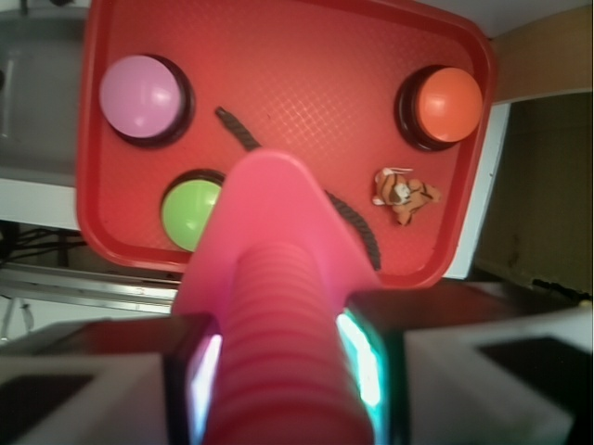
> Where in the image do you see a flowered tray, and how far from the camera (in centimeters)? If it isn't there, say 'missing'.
missing
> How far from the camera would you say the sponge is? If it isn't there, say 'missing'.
missing
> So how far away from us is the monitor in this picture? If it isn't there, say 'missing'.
missing
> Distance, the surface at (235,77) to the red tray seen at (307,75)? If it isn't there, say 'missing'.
~7.2 centimetres
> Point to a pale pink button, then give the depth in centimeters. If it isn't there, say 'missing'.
(140,95), 26.5 centimetres
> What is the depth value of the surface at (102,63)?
~28.2 centimetres
